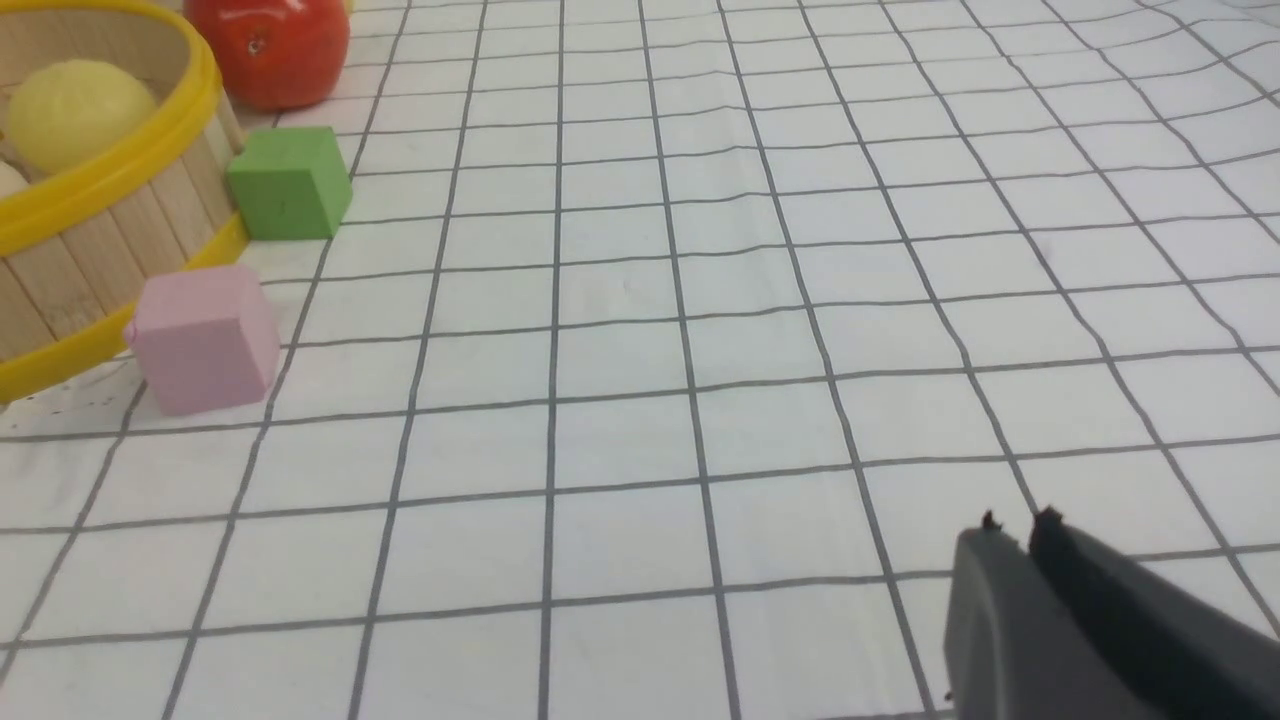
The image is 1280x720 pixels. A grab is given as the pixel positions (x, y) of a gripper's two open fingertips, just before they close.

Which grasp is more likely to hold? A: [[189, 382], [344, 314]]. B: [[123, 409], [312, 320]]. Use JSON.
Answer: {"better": "B", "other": "finger_hits_object"}

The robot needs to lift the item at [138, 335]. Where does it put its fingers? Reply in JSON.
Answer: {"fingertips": [[134, 373], [308, 345]]}

